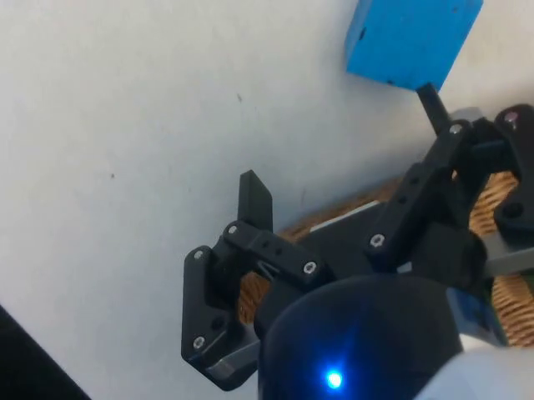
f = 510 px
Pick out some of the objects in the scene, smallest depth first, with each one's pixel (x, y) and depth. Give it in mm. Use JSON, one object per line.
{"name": "blue block", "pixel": [409, 44], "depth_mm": 246}
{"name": "brown wicker basket", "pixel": [513, 301], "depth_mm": 382}

